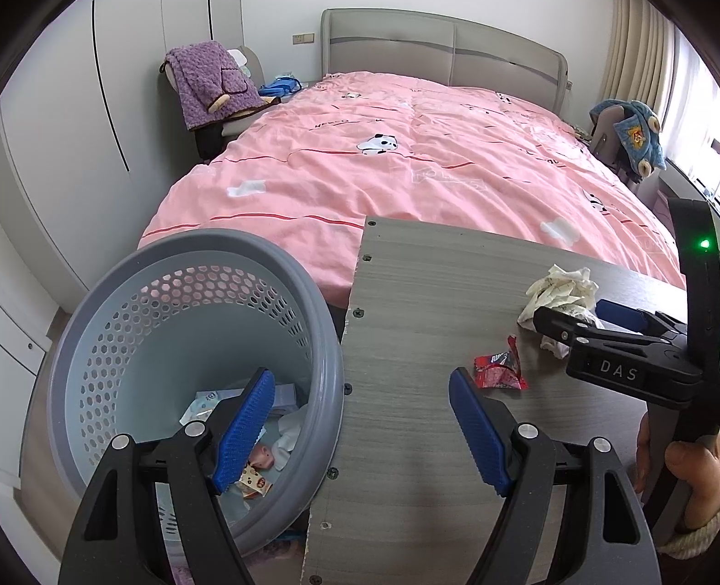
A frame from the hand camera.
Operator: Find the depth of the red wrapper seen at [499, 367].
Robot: about 161 mm
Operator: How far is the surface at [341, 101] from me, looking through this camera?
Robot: about 923 mm
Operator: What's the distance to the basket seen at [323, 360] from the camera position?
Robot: about 150 mm
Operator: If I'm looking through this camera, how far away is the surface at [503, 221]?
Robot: about 410 mm
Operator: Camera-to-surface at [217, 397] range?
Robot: about 329 mm
